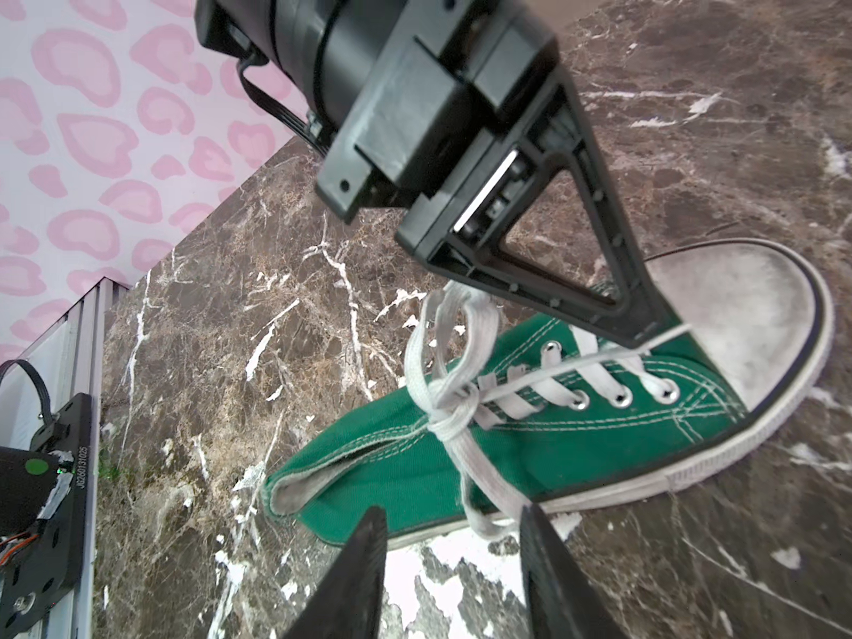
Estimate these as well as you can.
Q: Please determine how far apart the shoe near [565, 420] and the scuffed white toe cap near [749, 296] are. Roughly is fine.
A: approximately 9 cm
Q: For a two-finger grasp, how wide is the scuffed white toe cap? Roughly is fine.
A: approximately 5 cm
